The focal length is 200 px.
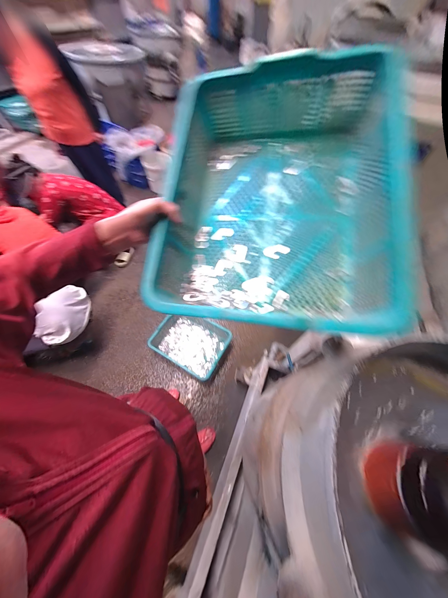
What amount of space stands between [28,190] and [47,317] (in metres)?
1.044

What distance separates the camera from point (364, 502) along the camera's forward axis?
394mm

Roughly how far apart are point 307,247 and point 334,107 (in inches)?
11.47

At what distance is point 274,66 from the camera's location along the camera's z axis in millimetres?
368

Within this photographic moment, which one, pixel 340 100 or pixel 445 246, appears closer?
pixel 340 100

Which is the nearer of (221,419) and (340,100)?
(340,100)

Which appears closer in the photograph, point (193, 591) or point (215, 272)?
point (215, 272)

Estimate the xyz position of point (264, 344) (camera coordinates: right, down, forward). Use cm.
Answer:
(30.3, 34.3, 150.8)

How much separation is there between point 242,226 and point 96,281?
5.883 ft

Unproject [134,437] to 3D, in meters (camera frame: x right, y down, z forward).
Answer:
(-0.111, 0.172, 0.248)

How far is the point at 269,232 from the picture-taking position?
16.88 inches

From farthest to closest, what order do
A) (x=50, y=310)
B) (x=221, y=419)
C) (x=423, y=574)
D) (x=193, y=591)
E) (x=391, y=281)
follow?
(x=221, y=419) > (x=50, y=310) > (x=193, y=591) > (x=423, y=574) > (x=391, y=281)

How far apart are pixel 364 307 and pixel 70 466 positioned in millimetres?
406

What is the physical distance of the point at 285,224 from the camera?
0.424 m

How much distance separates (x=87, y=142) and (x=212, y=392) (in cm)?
211.5

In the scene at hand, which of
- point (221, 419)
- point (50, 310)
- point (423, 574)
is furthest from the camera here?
point (221, 419)

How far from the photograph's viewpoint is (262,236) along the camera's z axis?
430 mm

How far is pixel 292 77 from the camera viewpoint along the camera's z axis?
0.378m

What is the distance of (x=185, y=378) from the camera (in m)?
1.351

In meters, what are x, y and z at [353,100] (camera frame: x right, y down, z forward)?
(0.252, -0.386, 0.388)

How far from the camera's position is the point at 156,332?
139.0 cm

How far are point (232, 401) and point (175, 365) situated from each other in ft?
1.484

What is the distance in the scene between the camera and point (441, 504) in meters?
0.317
